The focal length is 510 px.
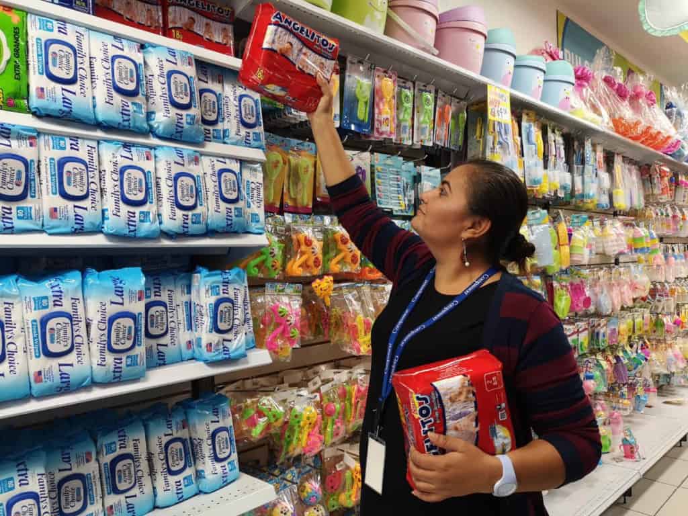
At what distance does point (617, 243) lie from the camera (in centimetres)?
365

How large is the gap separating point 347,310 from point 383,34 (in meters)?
1.10

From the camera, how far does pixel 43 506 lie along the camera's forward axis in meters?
1.13

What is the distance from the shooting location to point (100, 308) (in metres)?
1.21

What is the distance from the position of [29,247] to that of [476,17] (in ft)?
6.89

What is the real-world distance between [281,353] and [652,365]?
12.8 feet

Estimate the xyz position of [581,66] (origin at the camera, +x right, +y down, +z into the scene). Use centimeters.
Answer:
(175, -141, 376)

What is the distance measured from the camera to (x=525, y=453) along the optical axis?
1002 mm

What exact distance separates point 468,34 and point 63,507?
7.68 feet

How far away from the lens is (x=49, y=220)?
1.15 m

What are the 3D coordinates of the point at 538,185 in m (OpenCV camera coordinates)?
(1.06, -0.40, 2.78)

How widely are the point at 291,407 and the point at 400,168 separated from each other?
43.8 inches

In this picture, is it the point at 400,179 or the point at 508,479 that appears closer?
the point at 508,479

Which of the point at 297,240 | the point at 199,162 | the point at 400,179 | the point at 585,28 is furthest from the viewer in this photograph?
the point at 585,28

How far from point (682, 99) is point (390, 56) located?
14.1ft

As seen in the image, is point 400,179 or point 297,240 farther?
point 400,179

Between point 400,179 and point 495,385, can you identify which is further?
point 400,179

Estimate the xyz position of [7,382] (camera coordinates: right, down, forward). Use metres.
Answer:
(-0.70, 0.26, 1.07)

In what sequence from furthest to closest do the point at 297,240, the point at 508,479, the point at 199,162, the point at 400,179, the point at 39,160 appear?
the point at 400,179, the point at 297,240, the point at 199,162, the point at 39,160, the point at 508,479

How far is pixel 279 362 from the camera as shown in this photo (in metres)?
2.10

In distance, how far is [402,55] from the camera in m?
2.11

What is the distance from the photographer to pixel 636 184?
4086 mm

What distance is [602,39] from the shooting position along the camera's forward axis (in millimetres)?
4703
